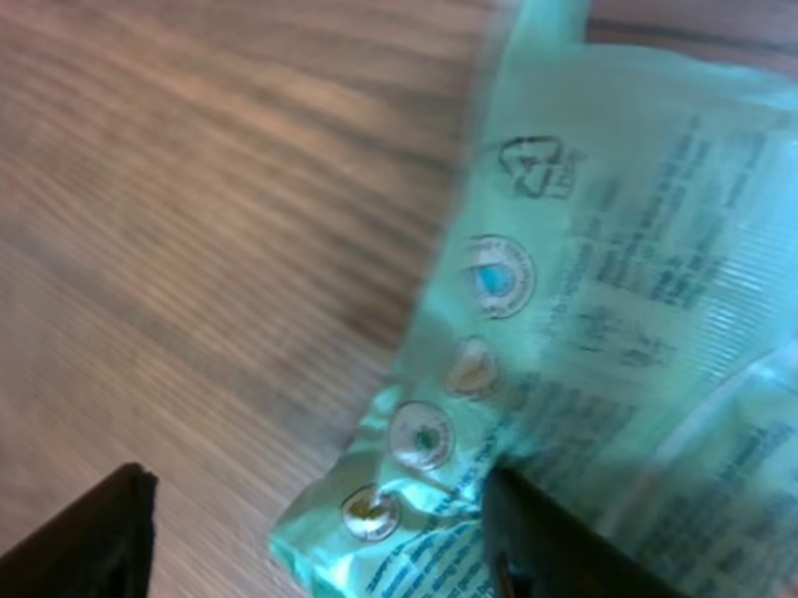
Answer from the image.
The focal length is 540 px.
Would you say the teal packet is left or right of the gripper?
right
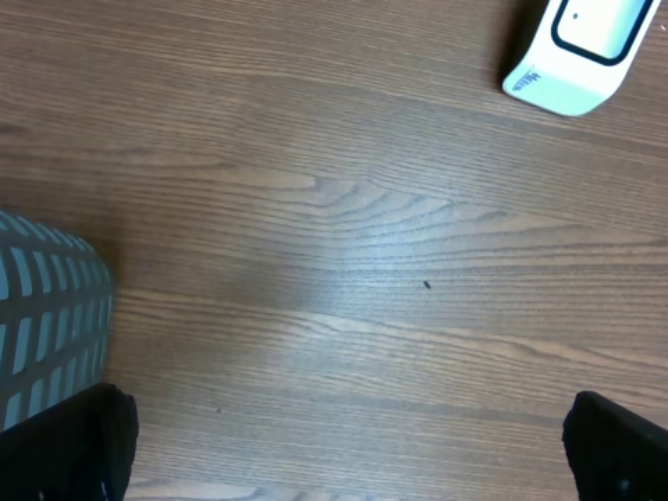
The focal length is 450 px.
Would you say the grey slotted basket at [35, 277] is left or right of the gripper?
left
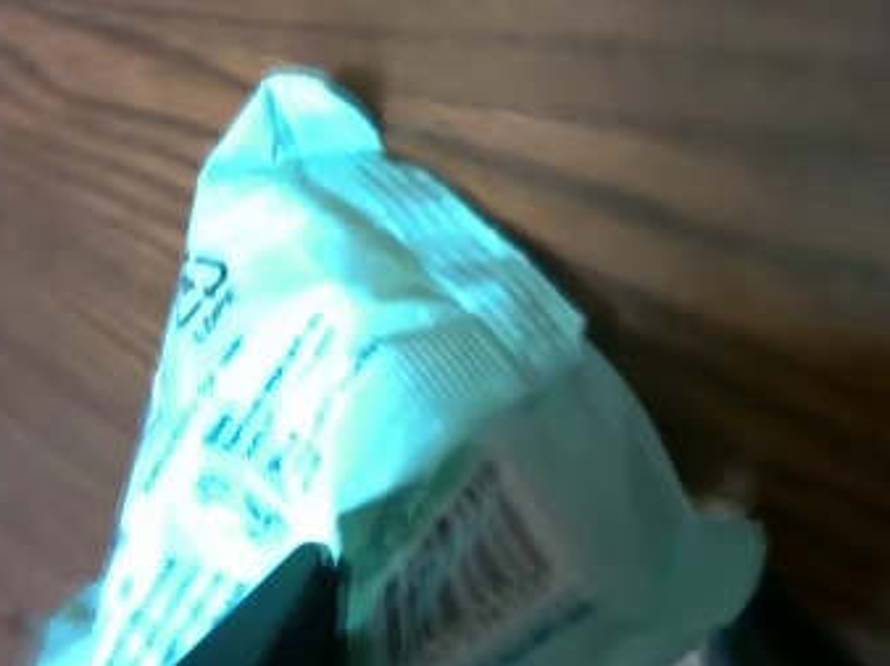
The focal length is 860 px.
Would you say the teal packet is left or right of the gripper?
left
